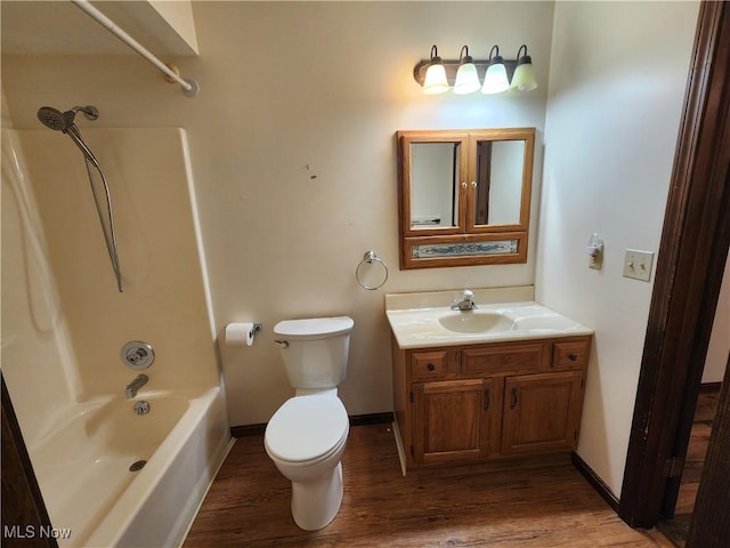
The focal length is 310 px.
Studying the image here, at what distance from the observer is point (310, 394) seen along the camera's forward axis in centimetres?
179

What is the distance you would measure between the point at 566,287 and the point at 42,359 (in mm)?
2755

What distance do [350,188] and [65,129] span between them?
4.31 ft

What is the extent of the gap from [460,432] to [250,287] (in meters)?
1.39

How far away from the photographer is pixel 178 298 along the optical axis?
176 cm

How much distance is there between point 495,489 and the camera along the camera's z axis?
1.61 metres

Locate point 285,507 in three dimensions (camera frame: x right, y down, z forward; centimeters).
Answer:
(-39, 114, 154)

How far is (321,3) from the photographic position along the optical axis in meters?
1.59

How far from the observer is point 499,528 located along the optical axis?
4.64 ft

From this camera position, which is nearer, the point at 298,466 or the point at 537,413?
the point at 298,466

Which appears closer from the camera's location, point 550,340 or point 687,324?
point 687,324

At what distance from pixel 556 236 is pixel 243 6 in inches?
79.2

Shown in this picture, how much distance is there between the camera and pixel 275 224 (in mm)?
1788

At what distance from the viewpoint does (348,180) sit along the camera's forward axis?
69.8 inches

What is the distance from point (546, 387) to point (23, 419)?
2.52 metres

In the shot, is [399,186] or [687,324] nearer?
[687,324]

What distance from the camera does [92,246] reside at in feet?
5.46

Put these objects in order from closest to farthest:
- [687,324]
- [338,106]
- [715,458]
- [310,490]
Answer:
[715,458] → [687,324] → [310,490] → [338,106]

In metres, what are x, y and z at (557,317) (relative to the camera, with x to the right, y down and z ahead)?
(1.04, 0.24, 1.71)

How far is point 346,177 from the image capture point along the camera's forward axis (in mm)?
1768

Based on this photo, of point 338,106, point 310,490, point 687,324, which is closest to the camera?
point 687,324

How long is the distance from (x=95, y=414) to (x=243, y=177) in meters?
1.53

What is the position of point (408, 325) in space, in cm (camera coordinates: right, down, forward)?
(24, 28, 170)
